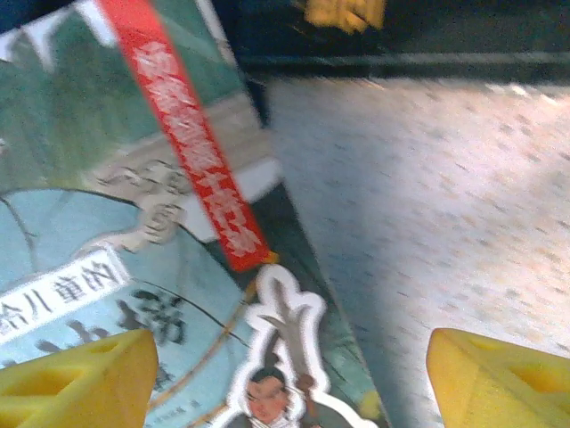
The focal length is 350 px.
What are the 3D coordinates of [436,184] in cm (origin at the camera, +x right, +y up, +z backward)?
(5.3, 1.2, -12.2)

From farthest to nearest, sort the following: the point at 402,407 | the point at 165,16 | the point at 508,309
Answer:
the point at 402,407, the point at 508,309, the point at 165,16

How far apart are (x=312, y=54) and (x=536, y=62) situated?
7.0cm

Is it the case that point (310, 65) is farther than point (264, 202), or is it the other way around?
point (310, 65)

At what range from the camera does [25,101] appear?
9.1 centimetres

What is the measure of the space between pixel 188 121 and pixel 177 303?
0.055 m

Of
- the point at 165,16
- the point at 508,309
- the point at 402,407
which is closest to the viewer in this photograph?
the point at 165,16

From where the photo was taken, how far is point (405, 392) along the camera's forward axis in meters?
0.141

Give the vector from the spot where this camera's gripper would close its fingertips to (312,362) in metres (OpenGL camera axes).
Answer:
(0.007, -0.014, -0.025)

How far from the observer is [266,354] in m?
0.116

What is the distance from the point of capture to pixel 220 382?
11.7cm

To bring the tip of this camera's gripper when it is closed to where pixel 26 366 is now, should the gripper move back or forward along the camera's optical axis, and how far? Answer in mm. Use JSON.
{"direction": "back", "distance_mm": 23}

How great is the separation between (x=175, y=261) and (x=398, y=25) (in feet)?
0.328

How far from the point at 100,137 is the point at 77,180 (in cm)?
1.4

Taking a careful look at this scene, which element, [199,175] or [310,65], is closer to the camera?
[199,175]

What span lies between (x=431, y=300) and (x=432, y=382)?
0.042 m

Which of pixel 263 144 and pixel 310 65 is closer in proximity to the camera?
pixel 263 144

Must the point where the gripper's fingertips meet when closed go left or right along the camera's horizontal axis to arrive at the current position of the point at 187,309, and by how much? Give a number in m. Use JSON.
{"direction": "left", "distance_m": 0.032}

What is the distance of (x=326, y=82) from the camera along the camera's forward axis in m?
0.144

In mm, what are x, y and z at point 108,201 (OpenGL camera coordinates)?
(-51, 5, -99)

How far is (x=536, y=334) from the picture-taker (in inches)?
4.32

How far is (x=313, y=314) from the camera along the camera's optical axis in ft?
0.376

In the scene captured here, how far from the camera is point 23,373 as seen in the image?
0.068 metres

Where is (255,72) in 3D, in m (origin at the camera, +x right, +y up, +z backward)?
(-0.013, 0.061, -0.147)

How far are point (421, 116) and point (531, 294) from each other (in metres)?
0.068

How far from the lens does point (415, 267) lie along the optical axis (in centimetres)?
13.1

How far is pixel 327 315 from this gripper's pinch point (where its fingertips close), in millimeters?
26
